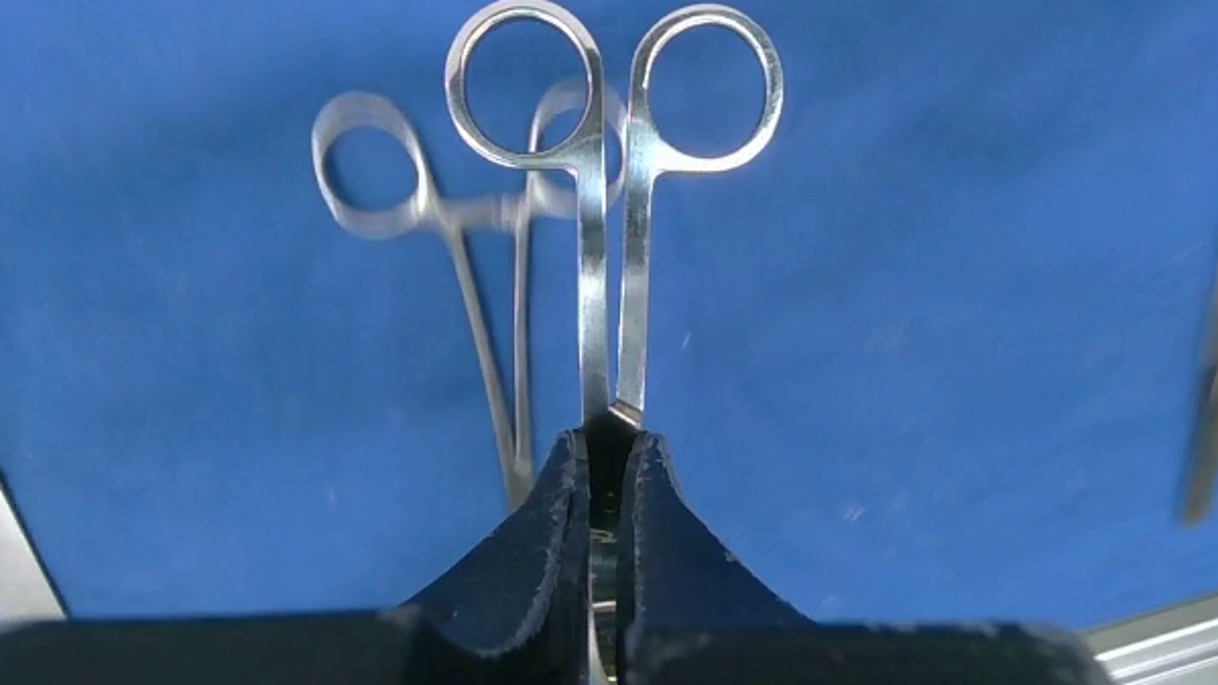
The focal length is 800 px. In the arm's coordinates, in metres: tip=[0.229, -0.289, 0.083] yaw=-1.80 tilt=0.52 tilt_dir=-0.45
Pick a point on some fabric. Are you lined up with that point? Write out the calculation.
Fabric: at (928, 318)
Going straight down, the gripper lands at: (599, 335)
Gap right in the image ≈ 0.090 m
Gap up in the image ≈ 0.001 m
Image right, in the arm's axes = (cos(yaw), sin(yaw)) = (cos(-1.80), sin(-1.80)) = (-0.227, -0.974)
Image up, in the arm's axes = (-sin(yaw), cos(yaw)) = (0.974, -0.227)
Move = gap right × image right + gap up × image up = 0.090 × (-0.227, -0.974) + 0.001 × (0.974, -0.227) = (-0.019, -0.088) m
Goal = tip + move = (0.229, -0.289) + (-0.019, -0.088) = (0.210, -0.377) m
Length of the move = √((-0.019)² + (-0.088)²) = 0.090 m
Lined up (within 0.02 m)? 0.090 ≥ 0.02, so no
